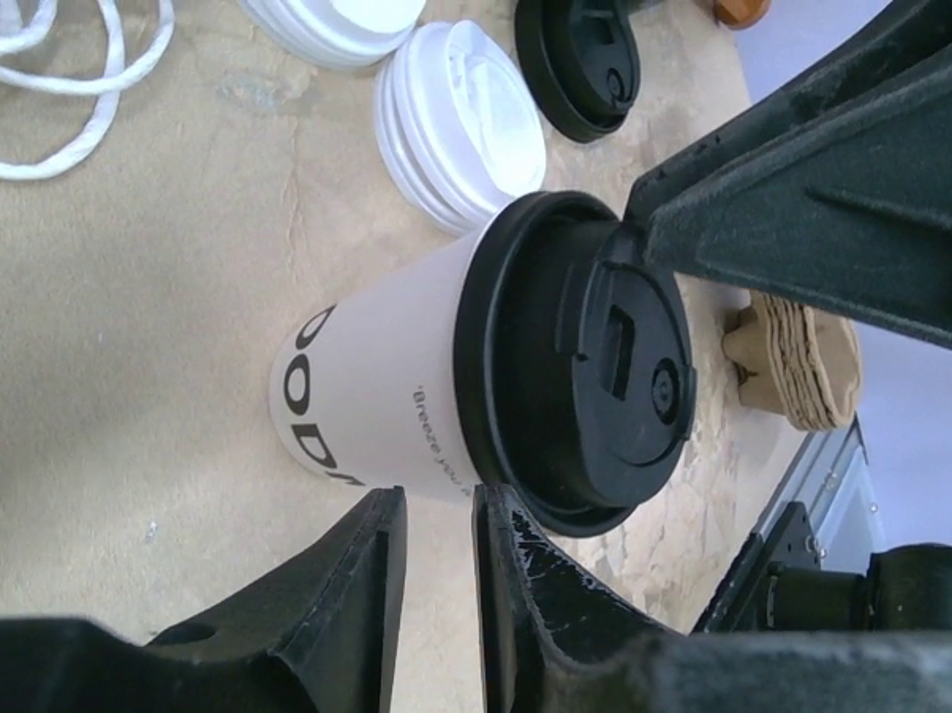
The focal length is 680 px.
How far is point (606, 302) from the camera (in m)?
0.155
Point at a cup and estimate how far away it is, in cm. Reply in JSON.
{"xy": [498, 372], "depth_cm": 15.1}
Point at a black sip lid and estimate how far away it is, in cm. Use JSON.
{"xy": [573, 351], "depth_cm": 14.4}
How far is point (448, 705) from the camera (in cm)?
27.9
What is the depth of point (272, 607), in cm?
8.1
